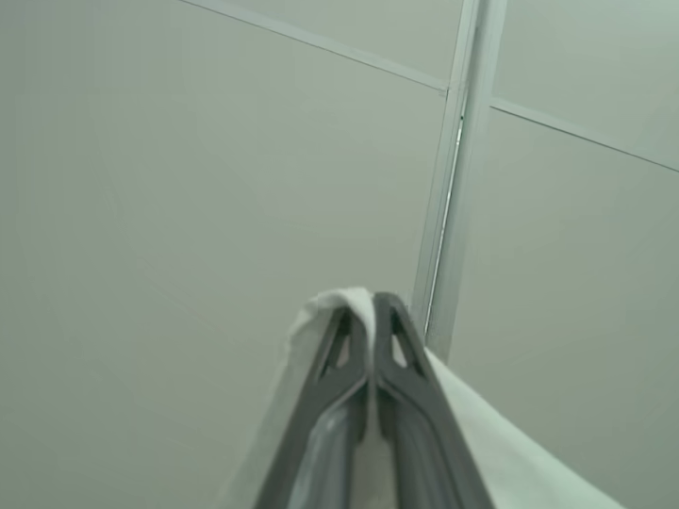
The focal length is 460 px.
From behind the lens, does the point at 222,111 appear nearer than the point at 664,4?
Yes

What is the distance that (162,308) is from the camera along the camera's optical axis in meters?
0.57

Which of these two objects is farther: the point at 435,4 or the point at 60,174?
the point at 435,4

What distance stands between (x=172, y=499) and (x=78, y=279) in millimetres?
281

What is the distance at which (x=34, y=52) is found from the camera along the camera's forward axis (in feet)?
1.82

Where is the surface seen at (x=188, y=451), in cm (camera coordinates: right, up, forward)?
(-18.3, -23.8, 56.0)

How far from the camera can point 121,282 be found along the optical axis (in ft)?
1.83

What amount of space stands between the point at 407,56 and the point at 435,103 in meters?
0.08

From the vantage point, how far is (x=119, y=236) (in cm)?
56.2

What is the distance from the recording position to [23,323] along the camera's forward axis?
53.0 centimetres

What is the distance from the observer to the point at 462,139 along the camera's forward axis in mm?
682

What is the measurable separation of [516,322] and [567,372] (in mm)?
121

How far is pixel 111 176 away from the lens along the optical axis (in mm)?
565

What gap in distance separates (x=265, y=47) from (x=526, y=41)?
1.304 feet

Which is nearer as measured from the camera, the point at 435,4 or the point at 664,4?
the point at 435,4

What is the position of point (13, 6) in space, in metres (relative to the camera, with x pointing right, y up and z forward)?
(-0.373, 0.285, 0.553)

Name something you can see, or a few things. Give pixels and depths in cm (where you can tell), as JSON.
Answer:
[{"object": "garment", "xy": [528, 498]}, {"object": "pale panelled wall", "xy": [57, 197], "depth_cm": 54.9}]

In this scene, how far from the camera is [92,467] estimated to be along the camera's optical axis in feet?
1.75
